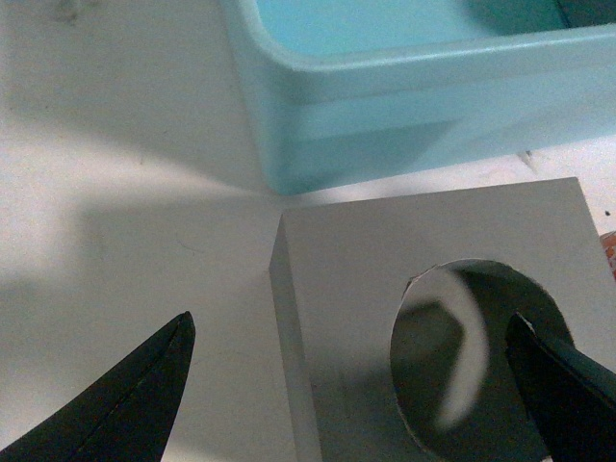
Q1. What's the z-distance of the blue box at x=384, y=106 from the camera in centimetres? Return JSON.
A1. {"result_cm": 11.0}

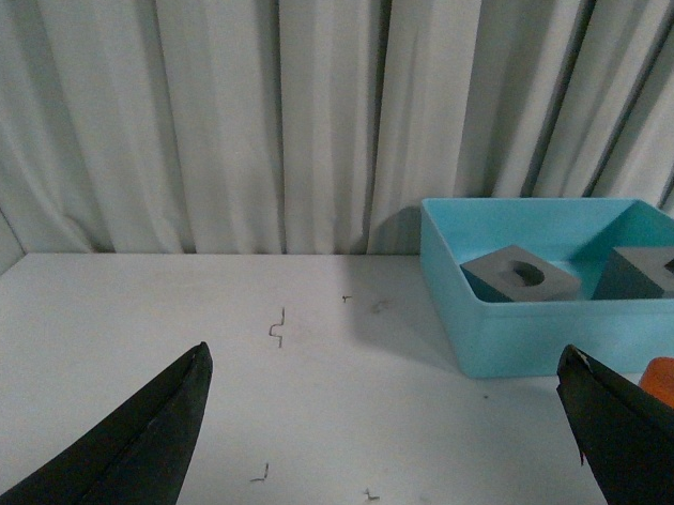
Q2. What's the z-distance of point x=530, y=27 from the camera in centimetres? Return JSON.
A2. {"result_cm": 48.4}

